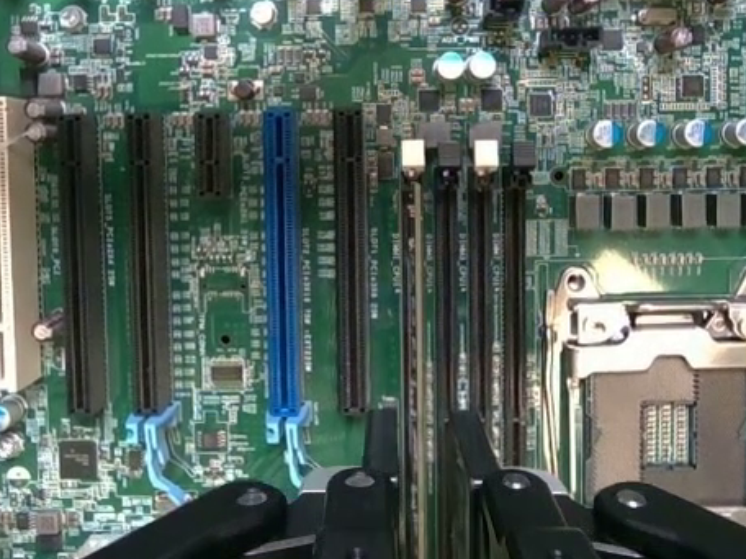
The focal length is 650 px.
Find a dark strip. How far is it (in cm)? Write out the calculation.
Location: (80, 242)
Endpoints: (74, 115), (90, 413)
Size in pixels = √((90 - 74)² + (413 - 115)²) = 298 px
True size ≈ 9.0 cm
Distance from the camera = focal length × true size / size in pixels = 650 × 9.0 / 298 = 19.6 cm
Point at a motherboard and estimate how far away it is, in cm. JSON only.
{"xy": [249, 210], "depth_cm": 19.8}
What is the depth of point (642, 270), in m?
0.196
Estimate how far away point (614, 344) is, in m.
0.193
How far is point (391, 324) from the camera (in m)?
0.198
